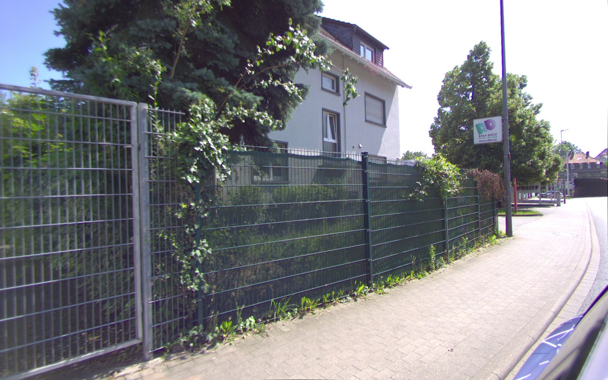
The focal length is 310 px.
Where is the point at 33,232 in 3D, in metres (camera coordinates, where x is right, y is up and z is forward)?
(-4.65, -0.78, 5.47)

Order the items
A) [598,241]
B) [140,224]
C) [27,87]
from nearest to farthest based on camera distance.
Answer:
[27,87] → [140,224] → [598,241]

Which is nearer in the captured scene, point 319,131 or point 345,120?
point 319,131

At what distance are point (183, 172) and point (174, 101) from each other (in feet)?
2.91

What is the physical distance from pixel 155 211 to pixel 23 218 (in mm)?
4027

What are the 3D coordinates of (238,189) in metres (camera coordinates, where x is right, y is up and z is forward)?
(-0.64, -0.03, 3.26)

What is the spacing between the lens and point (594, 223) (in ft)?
47.1

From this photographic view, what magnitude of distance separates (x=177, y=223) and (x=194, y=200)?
253 millimetres

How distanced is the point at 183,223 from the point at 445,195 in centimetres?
486

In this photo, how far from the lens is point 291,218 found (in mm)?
3605

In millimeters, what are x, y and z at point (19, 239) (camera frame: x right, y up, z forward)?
(-6006, -1093, 6734)

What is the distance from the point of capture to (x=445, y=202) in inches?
238

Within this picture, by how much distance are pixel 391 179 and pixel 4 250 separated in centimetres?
847

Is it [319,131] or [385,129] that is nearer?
[319,131]

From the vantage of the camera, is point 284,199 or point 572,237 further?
point 572,237

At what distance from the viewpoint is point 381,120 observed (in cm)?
1710

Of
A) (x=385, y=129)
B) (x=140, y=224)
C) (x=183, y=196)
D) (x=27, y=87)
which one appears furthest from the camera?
(x=385, y=129)

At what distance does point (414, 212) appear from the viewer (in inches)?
209

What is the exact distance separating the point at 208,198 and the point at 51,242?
3024 millimetres

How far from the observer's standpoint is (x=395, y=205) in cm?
495

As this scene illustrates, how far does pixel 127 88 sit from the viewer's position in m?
3.32

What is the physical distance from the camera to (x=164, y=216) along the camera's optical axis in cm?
300

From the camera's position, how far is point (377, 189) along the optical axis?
15.2 feet
